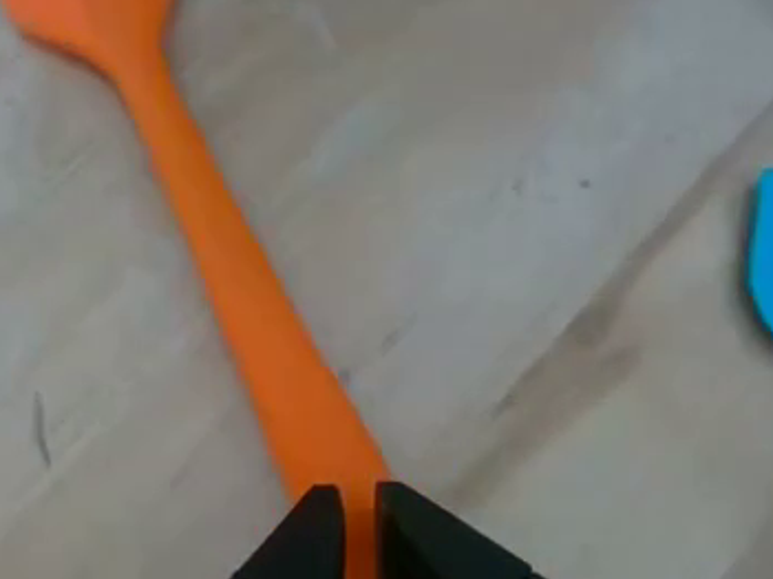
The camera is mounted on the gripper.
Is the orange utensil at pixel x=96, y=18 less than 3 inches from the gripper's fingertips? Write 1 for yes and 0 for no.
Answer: 0
